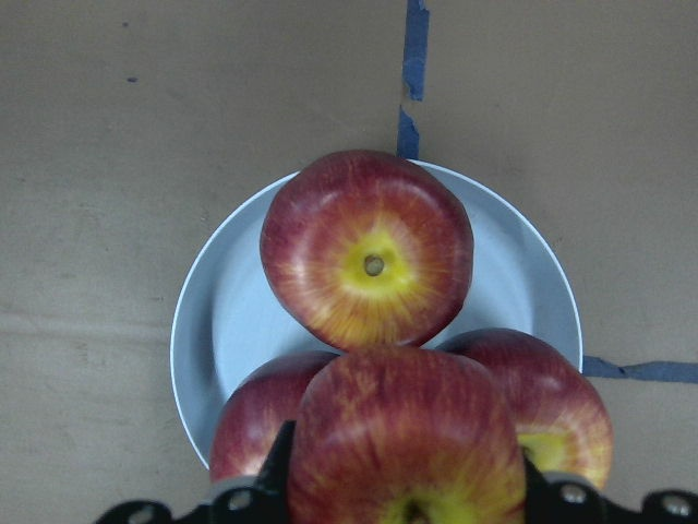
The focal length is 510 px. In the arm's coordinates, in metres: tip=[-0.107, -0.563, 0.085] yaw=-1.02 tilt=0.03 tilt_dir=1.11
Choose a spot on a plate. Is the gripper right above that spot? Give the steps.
Plate: at (231, 324)
Where the gripper would land: (380, 369)
Gap right in the picture ≈ -0.070 m
Gap up in the picture ≈ 0.024 m
Picture right, in the arm's axes = (cos(yaw), sin(yaw)) = (cos(-1.02), sin(-1.02)) = (0.523, -0.852)
Picture up, in the arm's axes = (-sin(yaw), cos(yaw)) = (0.852, 0.523)
Move = gap right × picture right + gap up × picture up = -0.070 × (0.523, -0.852) + 0.024 × (0.852, 0.523) = (-0.016, 0.072) m
New position = tip + move = (-0.107, -0.563) + (-0.016, 0.072) = (-0.123, -0.491) m
Length of the move = √((-0.016)² + 0.072²) = 0.074 m
Lined up (within 0.02 m)? 0.074 ≥ 0.02, so no
